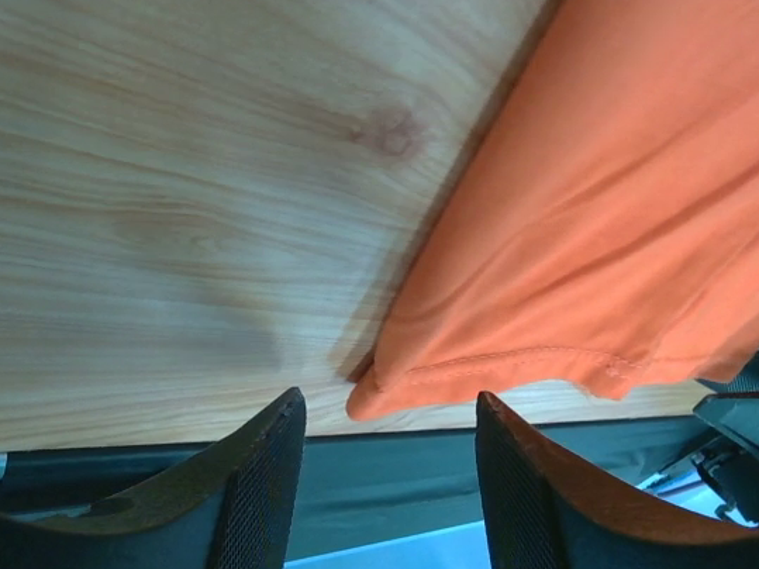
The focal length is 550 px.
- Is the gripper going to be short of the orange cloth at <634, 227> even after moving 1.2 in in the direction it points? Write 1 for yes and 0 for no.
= 1
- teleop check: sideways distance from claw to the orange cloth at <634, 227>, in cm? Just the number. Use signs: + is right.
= 7.0
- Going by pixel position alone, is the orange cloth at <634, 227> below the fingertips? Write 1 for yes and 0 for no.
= 0
